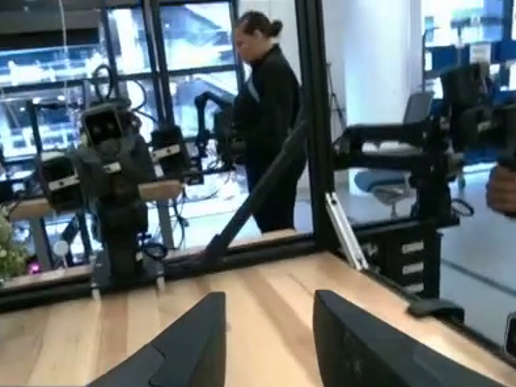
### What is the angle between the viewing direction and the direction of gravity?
79°.

